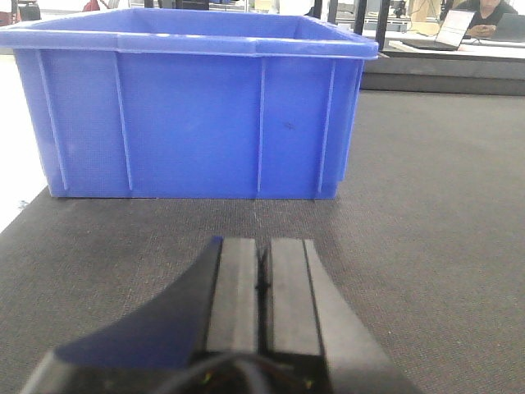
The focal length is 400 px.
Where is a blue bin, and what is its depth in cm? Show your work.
Location: (193, 107)
Edge pixels: (27, 102), (356, 104)
Span in the image = √((356 − 27)² + (104 − 102)²) = 329 px
Physical span ≈ 31.3 cm
Depth = focal length × physical span ÷ span in the image = 400 × 31.3 ÷ 329 = 38.1 cm
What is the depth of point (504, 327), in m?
0.287
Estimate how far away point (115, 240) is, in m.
0.367
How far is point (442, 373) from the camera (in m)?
0.249
